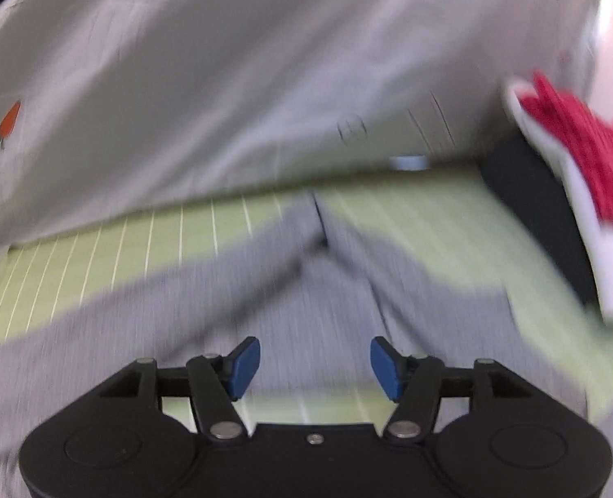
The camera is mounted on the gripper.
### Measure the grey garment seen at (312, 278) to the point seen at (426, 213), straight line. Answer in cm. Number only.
18.3

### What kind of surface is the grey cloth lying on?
A pale green surface with light stripes

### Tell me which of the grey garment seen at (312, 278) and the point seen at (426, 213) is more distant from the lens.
point seen at (426, 213)

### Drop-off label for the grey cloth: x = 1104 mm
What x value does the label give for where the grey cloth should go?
The label gives an x value of 1104 mm.

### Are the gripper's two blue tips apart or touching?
Apart, with the gripper open

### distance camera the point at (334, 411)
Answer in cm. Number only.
18.3

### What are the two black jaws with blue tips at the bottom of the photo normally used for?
Gripping and picking things up

